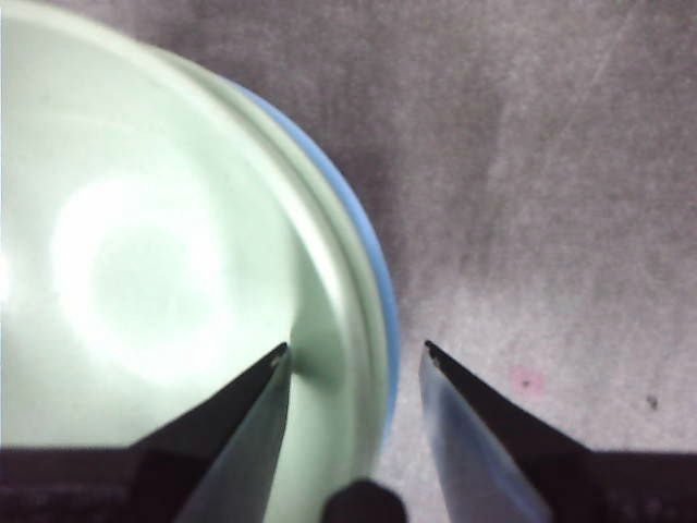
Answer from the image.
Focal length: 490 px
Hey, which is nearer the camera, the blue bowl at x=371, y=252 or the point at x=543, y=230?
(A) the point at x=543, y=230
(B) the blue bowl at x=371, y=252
(B)
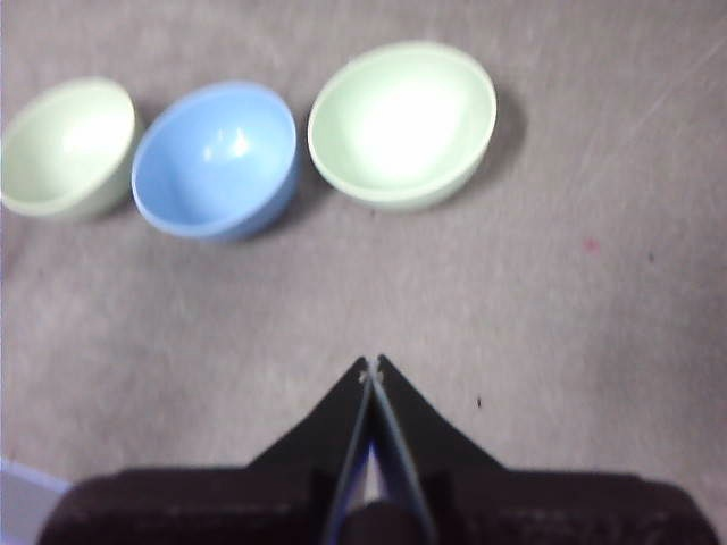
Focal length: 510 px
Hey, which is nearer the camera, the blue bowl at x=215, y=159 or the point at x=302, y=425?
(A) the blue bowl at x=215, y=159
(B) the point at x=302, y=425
(B)
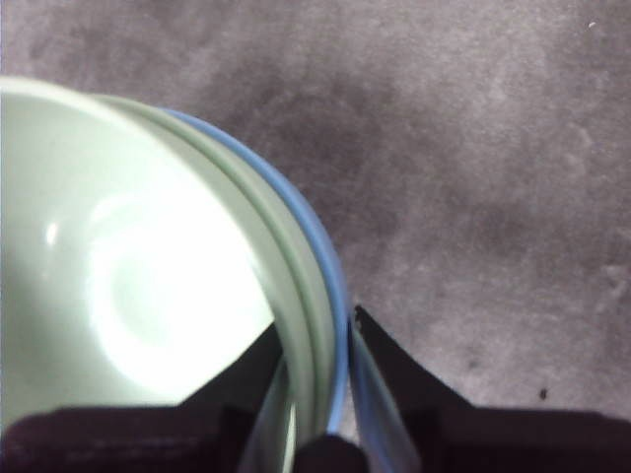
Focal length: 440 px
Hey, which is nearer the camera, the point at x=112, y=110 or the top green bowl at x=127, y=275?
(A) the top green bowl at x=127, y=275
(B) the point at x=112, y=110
(B)
